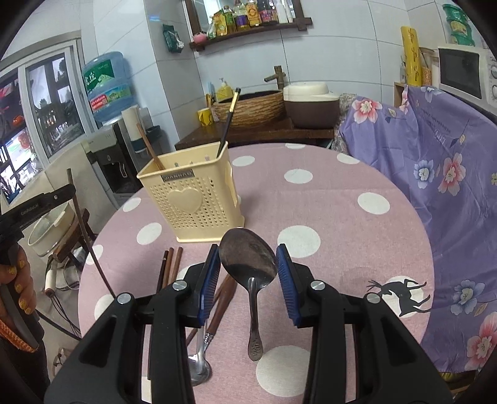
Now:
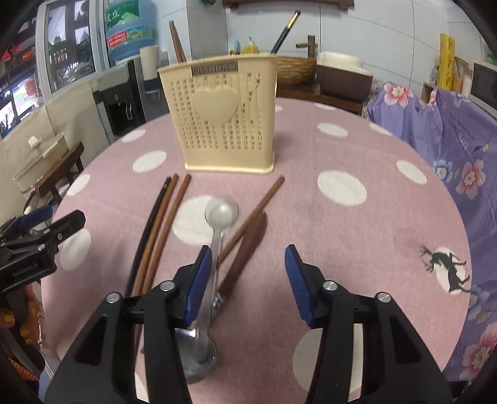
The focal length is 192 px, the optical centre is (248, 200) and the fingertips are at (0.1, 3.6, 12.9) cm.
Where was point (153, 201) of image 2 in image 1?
[158, 272]
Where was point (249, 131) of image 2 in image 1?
[216, 214]
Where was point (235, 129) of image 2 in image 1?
[205, 214]
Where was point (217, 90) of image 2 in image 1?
[184, 190]
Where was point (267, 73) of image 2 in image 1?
[216, 174]
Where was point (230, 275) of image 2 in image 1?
[213, 321]
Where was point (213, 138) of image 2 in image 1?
[191, 221]
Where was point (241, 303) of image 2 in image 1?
[222, 337]
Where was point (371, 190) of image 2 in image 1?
[326, 237]
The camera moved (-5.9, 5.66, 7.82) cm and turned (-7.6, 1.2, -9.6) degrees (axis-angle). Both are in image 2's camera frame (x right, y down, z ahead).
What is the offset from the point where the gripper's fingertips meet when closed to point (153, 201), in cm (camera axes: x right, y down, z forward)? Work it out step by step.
In image 1: (158, 272)
Lens distortion: too large to triangulate
Depth by eye: about 23.4 cm
Right of the camera: about -12.7 cm
Down from the camera: about 0.1 cm
From the fingertips = (right, down, depth) - fingertips = (-12.7, 0.1, 23.4) - (0.1, 3.6, 12.9) = (-12.8, -3.5, 10.5) cm
Between the fingers? no
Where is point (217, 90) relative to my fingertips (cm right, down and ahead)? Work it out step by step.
In image 1: (184, 190)
Lens distortion: too large to triangulate
Depth by eye: about 18.7 cm
Right of the camera: about -3.5 cm
Down from the camera: about -12.3 cm
From the fingertips = (right, down, depth) - fingertips = (-3.5, -12.3, 18.7) - (0.1, 3.6, 12.9) = (-3.6, -15.9, 5.8) cm
Between the fingers? no
